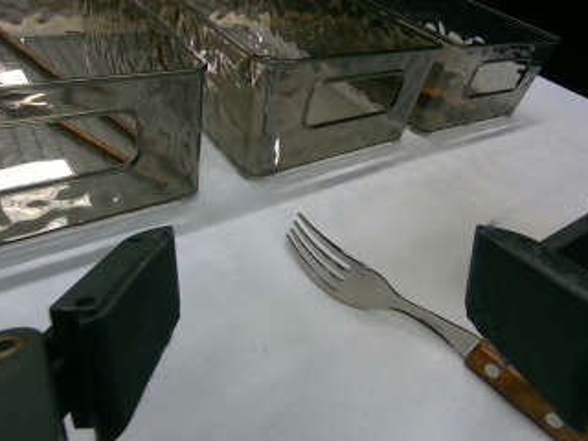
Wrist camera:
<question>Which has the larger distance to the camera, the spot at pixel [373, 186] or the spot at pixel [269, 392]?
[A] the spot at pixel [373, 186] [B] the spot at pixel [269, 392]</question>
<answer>[A]</answer>
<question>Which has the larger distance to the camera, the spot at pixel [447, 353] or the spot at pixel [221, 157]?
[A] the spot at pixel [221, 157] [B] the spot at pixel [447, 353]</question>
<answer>[A]</answer>
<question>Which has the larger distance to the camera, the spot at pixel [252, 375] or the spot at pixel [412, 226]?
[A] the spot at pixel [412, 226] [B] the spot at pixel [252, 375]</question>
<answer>[A]</answer>
